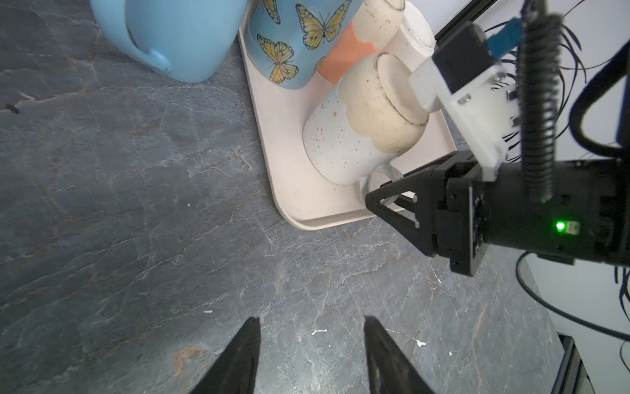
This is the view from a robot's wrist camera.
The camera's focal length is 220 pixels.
> Is the tray at (290, 190) aligned with the gripper to within 0.009 m, going by the line the gripper points along?
(A) Yes
(B) No
B
> As seen in the frame, on which horizontal side of the speckled white mug at (361, 119) are the fingertips?
(A) right
(B) left
B
> If the robot picked up the tray at (290, 190) and carried it over to the speckled white mug at (361, 119), would it move up or down in the image?
(A) down
(B) up
B
